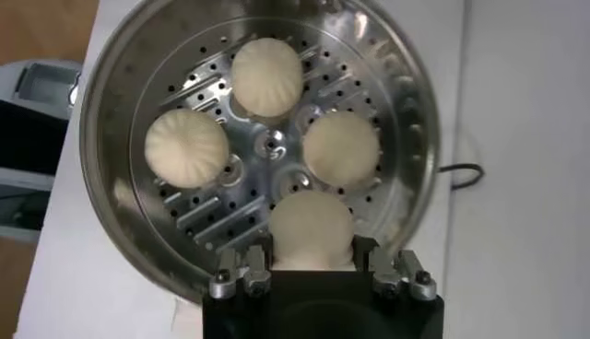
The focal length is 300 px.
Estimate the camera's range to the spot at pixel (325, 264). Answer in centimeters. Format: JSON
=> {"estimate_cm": 20.6}
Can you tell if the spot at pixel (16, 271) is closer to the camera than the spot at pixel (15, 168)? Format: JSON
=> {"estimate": false}
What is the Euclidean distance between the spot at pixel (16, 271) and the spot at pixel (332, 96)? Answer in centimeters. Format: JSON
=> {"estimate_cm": 127.7}
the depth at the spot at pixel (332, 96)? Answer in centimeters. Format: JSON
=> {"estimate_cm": 32.4}
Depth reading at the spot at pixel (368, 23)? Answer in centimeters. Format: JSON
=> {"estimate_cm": 28.2}
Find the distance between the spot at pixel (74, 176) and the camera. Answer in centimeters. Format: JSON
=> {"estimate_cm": 42.6}
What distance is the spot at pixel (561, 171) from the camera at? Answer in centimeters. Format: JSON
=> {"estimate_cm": 47.3}
